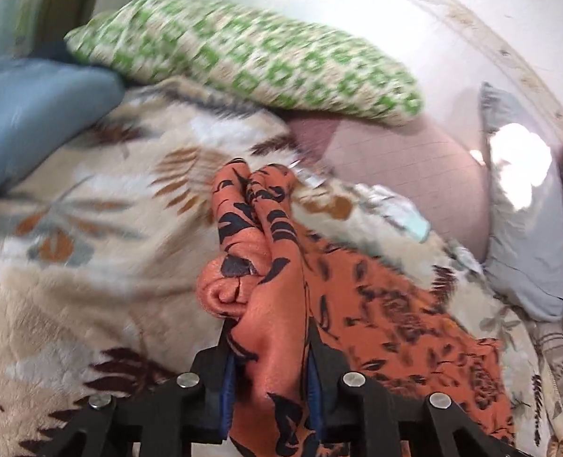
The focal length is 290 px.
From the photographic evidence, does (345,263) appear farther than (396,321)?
Yes

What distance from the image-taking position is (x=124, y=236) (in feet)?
0.771

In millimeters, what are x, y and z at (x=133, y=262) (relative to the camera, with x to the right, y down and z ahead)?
(-123, 27, 218)

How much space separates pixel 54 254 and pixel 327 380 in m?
0.229

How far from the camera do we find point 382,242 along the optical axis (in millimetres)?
453

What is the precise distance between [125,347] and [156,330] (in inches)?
1.15

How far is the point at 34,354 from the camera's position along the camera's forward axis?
0.391ft

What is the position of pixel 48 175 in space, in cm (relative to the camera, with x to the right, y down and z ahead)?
(-25.3, -6.5, 23.7)

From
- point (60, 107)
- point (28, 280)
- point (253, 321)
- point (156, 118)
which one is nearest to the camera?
point (253, 321)

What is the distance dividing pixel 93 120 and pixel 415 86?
1.832ft

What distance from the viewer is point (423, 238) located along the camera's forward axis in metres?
0.539

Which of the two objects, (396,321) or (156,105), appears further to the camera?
(156,105)

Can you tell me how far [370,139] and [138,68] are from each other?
1.488ft

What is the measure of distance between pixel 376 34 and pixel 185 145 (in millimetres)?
673

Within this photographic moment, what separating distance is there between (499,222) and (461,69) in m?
0.487

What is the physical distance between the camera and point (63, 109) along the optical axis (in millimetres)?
261

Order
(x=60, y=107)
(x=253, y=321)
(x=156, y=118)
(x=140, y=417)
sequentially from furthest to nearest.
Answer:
1. (x=156, y=118)
2. (x=60, y=107)
3. (x=253, y=321)
4. (x=140, y=417)

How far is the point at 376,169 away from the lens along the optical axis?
0.560 meters

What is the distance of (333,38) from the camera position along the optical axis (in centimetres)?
47.9

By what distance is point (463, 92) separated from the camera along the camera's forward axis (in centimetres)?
68.5

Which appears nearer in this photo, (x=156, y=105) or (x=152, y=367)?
(x=152, y=367)

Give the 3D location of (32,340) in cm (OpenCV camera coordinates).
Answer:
(-16.0, 6.9, 12.3)

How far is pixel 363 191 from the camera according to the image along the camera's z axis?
0.547 m
